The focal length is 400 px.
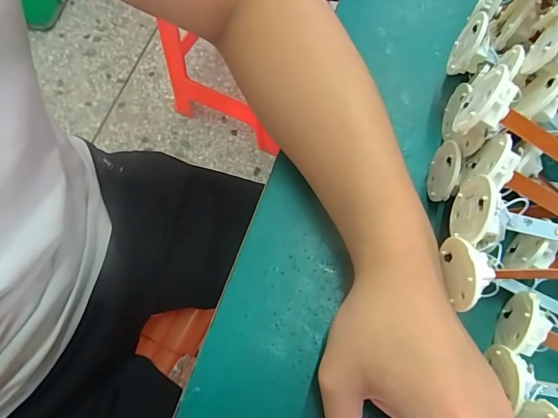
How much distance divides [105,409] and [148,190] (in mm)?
239

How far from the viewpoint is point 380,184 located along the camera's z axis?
0.21 m

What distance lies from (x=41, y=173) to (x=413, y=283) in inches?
10.61

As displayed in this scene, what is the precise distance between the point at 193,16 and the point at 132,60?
117.7 cm

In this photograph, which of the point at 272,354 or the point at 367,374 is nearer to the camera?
the point at 367,374

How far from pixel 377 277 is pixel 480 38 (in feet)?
0.55

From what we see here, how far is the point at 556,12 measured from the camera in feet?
0.72

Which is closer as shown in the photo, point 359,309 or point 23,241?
point 359,309

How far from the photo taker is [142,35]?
1.35 metres

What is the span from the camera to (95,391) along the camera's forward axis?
0.41 m

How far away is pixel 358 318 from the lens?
0.622 feet

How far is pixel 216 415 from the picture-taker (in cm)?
22.2

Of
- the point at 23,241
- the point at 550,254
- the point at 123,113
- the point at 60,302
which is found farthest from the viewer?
the point at 123,113

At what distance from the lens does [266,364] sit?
233 mm

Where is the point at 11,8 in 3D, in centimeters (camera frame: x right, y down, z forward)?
(-13.0, -9.7, 20.6)

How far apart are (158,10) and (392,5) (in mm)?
191

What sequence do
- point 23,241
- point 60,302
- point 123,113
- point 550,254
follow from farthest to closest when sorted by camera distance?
point 123,113 → point 60,302 → point 23,241 → point 550,254

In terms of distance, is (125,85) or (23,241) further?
(125,85)

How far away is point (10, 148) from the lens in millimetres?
254

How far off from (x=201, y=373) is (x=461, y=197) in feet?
0.59

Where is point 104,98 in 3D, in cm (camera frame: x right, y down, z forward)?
(-53.0, -33.4, 125.8)

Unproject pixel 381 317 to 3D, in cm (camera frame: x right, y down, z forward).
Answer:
(4.8, 5.1, 18.2)

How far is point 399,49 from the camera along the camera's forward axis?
0.32 metres
